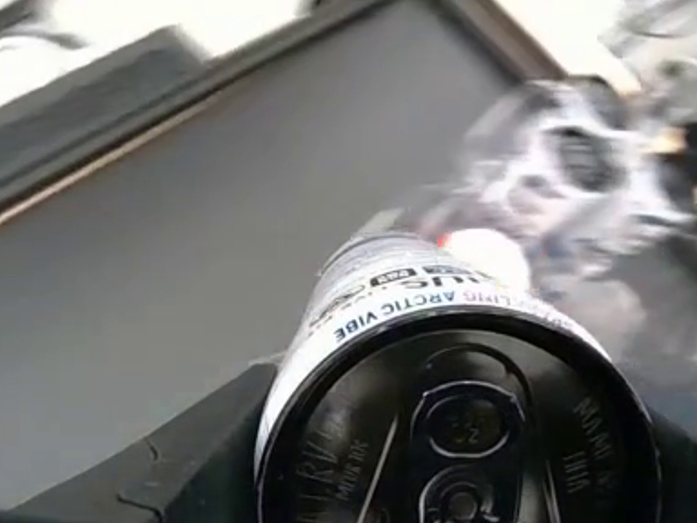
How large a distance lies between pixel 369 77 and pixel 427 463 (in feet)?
1.793

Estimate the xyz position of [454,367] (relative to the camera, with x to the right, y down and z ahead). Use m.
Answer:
(0.015, 0.015, 0.079)

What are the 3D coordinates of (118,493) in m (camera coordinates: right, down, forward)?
(-0.024, 0.024, 0.062)

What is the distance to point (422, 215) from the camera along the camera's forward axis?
42.0cm

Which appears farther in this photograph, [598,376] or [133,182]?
[133,182]

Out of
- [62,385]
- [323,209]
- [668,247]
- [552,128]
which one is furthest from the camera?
[668,247]

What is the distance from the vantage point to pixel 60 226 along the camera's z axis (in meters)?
0.421

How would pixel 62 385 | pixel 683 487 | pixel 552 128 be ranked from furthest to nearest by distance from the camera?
pixel 552 128
pixel 62 385
pixel 683 487

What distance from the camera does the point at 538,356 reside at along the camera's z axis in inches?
3.12

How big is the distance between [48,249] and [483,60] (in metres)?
0.484

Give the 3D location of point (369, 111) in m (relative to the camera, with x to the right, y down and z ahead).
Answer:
(0.021, -0.142, 0.566)

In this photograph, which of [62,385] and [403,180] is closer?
[62,385]

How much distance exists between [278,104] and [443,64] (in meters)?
0.205

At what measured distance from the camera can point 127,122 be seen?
18.09 inches

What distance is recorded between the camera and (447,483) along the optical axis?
0.259 ft

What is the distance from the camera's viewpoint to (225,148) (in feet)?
1.621

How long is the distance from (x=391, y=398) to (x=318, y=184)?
439 mm

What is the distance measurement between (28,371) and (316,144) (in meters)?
0.287

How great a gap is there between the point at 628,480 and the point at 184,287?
386 millimetres

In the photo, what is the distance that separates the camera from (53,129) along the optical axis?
0.438m

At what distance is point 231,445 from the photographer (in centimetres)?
7.9

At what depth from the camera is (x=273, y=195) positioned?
49.0cm

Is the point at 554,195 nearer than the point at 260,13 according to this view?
Yes
